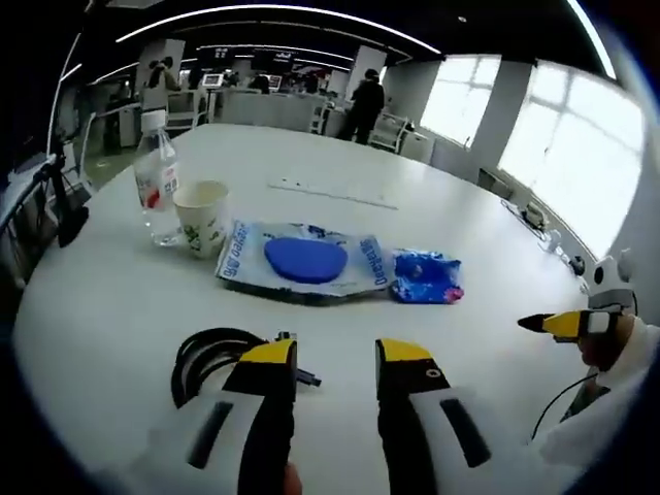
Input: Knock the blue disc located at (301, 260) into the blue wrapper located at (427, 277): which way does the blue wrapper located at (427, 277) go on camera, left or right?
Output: Right.
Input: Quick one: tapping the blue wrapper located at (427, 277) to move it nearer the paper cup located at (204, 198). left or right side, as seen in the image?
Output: Right.
